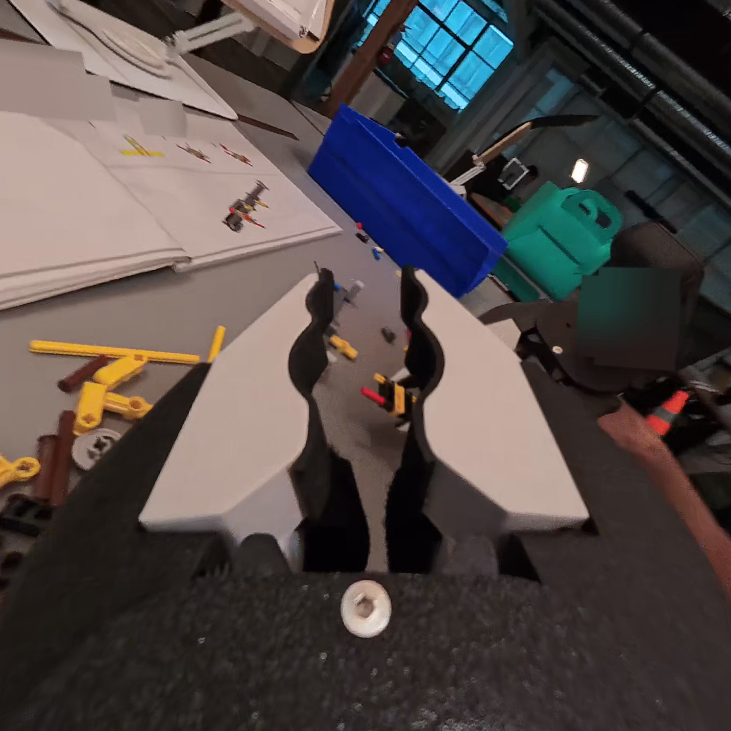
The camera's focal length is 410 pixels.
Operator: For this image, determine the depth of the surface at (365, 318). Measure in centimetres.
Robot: 39
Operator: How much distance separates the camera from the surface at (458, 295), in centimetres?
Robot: 53
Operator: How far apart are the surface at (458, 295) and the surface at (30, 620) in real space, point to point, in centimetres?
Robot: 52
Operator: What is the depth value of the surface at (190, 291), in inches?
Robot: 10
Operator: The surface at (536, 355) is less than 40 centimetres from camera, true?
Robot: yes
